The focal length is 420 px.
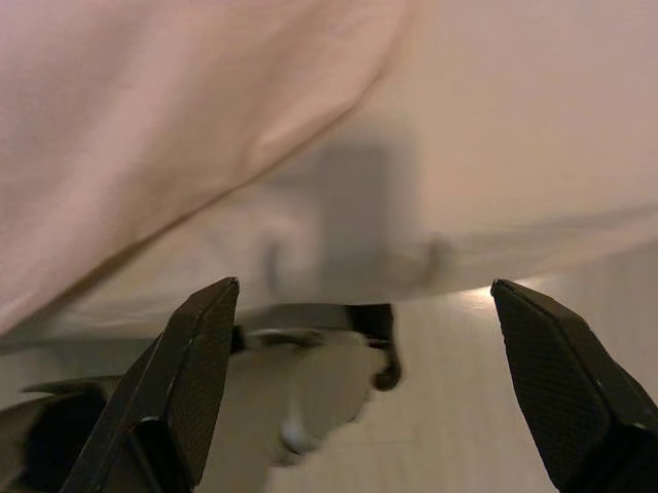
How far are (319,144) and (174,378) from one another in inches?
5.21

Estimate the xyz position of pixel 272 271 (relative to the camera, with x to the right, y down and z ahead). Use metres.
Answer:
(-0.031, 0.016, 0.226)

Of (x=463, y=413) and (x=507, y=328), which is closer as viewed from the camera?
(x=507, y=328)

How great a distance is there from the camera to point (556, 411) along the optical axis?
7.9cm

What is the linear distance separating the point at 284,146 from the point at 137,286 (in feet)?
0.381

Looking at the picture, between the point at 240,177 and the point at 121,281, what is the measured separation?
3.65 inches

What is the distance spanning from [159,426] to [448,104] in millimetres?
153

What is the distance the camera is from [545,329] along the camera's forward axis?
8.4 centimetres

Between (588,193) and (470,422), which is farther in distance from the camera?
(470,422)

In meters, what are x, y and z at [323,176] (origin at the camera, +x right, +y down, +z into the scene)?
(-0.003, -0.030, 0.190)

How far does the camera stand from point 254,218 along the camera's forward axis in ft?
0.678

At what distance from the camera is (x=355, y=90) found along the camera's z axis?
0.566ft

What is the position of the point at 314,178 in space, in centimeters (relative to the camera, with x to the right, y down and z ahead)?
(-0.7, -2.9, 19.1)

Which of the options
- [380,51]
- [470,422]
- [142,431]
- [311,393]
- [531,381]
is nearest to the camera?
[142,431]

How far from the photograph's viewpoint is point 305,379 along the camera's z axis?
297 millimetres

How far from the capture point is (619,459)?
0.066 meters

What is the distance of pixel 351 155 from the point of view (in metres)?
0.182

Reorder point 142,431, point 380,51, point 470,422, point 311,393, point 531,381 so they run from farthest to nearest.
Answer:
point 470,422, point 311,393, point 380,51, point 531,381, point 142,431

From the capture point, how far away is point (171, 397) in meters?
0.067

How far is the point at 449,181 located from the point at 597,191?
6.4cm

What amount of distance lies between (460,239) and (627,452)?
0.142m

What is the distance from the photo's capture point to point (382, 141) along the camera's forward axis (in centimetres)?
17.7

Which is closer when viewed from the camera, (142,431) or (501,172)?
(142,431)
